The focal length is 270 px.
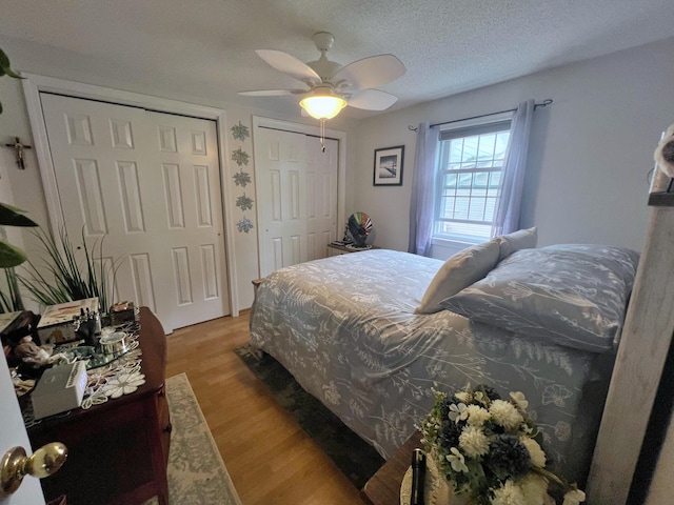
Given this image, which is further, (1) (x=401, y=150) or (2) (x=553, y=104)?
(1) (x=401, y=150)

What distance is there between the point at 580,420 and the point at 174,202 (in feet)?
10.2

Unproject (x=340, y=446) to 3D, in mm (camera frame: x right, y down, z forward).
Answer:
(21, 1101, 1520)

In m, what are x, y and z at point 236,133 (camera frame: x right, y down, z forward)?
(-1.06, -1.26, 2.83)

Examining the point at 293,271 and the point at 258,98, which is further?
the point at 258,98

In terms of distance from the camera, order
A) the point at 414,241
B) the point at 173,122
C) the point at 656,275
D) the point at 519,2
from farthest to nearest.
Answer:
the point at 414,241
the point at 173,122
the point at 519,2
the point at 656,275

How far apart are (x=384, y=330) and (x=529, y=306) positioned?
62 cm

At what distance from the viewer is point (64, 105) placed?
205cm

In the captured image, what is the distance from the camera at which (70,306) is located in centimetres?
125

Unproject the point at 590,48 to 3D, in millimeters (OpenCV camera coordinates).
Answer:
(1761, -1417, 1864)

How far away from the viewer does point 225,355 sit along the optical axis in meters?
2.38

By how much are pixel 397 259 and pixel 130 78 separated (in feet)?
9.05

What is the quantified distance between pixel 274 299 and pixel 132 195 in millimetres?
1665

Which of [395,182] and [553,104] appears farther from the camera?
[395,182]

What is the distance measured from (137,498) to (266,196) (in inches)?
106

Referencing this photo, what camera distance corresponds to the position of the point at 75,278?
1.45 meters

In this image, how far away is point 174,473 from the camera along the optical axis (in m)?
1.35

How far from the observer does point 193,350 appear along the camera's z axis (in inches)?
95.7

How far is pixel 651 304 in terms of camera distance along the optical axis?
1.86 ft

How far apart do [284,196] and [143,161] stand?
1443 millimetres

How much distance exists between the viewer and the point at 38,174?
79.0 inches

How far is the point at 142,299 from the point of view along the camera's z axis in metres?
2.57

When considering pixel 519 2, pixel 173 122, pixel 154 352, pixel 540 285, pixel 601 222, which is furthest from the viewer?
pixel 173 122
